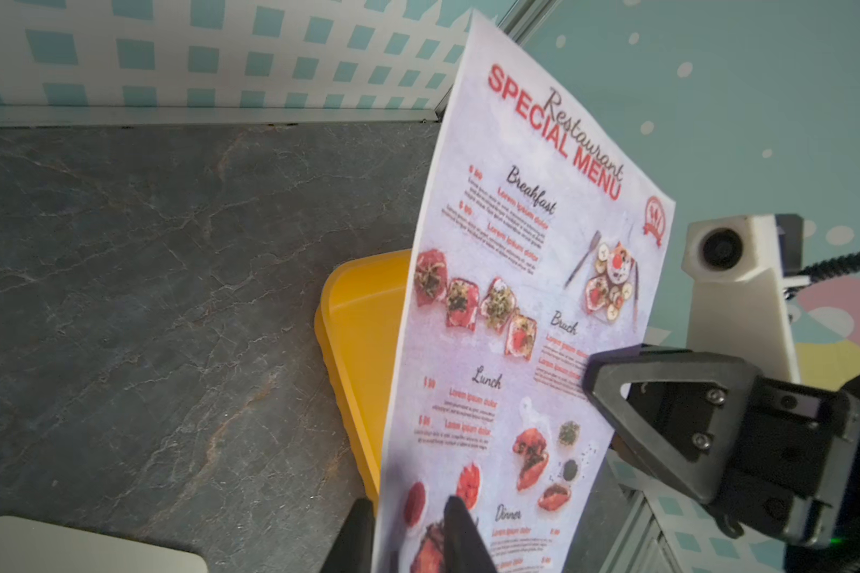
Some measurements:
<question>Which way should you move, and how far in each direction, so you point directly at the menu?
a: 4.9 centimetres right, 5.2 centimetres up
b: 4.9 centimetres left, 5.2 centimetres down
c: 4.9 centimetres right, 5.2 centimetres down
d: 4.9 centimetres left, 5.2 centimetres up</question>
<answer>a</answer>
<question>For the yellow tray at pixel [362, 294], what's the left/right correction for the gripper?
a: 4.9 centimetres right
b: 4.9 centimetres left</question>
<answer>b</answer>
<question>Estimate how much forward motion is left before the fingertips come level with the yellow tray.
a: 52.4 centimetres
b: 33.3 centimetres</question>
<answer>b</answer>
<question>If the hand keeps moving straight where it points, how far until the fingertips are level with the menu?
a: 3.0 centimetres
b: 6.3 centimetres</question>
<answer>b</answer>
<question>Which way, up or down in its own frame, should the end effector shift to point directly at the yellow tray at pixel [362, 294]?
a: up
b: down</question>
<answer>b</answer>
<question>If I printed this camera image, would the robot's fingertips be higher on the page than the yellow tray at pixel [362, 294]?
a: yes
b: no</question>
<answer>b</answer>
